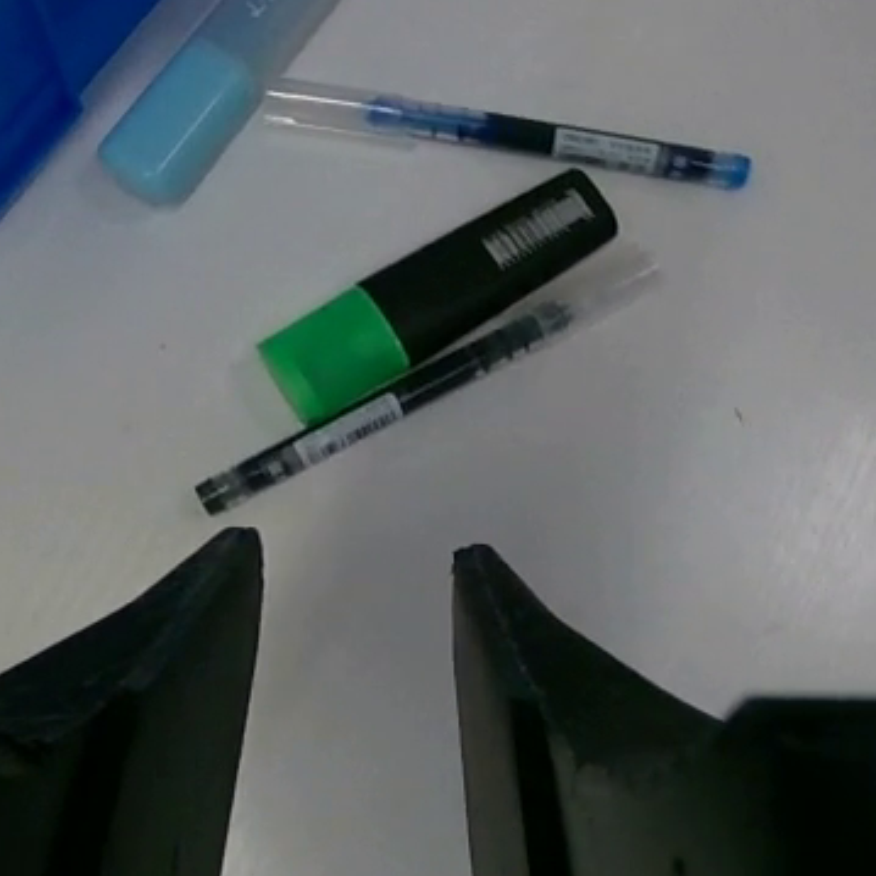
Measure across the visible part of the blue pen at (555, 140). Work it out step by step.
True span ≈ 14.2 cm
Edge pixels: (268, 99), (751, 169)
Apparent span = √((751 − 268)² + (169 − 99)²) = 488 px
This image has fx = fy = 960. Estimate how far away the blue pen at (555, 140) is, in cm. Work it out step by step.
Distance from the camera = focal length × true span / apparent span = 960 × 14.2 / 488 = 27.9 cm
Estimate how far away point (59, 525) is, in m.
0.252
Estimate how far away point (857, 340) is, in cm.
27.6
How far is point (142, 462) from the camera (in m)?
0.256
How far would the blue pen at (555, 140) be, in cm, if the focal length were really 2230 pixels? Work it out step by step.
Distance from the camera = focal length × true span / apparent span = 2230 × 14.2 / 488 = 64.9 cm
